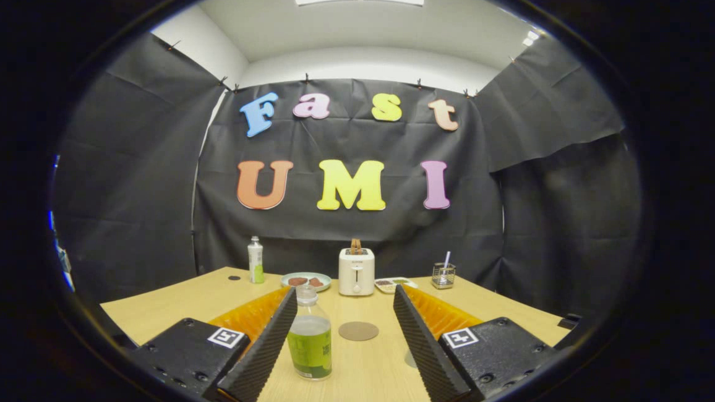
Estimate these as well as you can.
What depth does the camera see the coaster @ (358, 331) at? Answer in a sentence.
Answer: The camera is separated from the coaster @ (358, 331) by 349 mm.
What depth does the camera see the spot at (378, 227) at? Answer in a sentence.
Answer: The camera is separated from the spot at (378, 227) by 918 mm.
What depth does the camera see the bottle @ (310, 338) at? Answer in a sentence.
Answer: The camera is separated from the bottle @ (310, 338) by 170 mm.
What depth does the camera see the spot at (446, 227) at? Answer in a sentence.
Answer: The camera is separated from the spot at (446, 227) by 936 mm.
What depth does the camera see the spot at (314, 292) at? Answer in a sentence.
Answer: The camera is separated from the spot at (314, 292) by 201 mm.
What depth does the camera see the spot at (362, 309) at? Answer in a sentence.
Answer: The camera is separated from the spot at (362, 309) by 475 mm.
